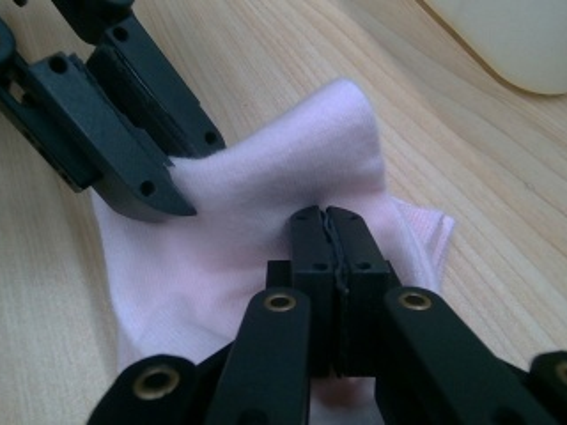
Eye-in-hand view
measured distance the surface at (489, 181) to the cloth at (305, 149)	96 millimetres
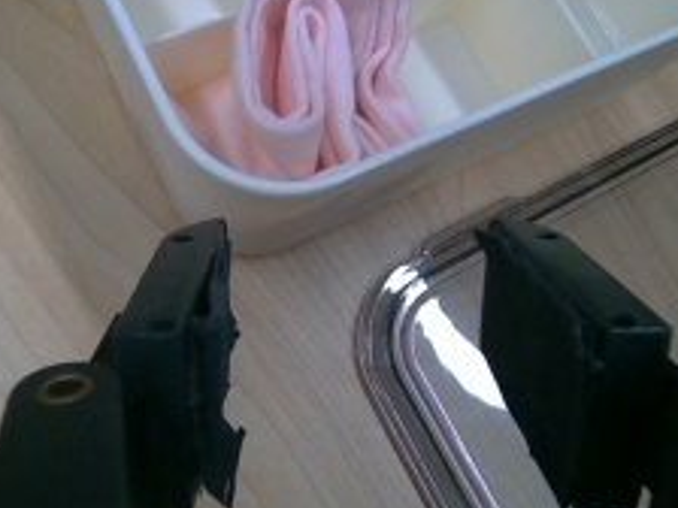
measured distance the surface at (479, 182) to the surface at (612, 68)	69 millimetres
